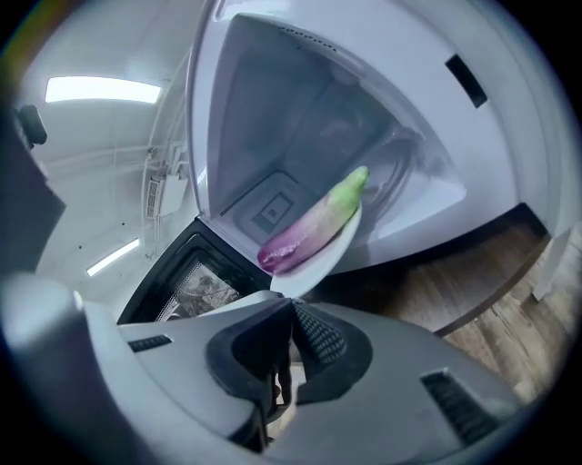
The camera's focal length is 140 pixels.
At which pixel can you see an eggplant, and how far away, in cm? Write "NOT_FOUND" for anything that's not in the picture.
[313, 227], 13.2 cm
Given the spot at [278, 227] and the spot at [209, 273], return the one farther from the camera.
Of the two, the spot at [278, 227] and the spot at [209, 273], the farther is the spot at [278, 227].
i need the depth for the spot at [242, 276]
The spot at [242, 276] is at a depth of 24.8 cm.
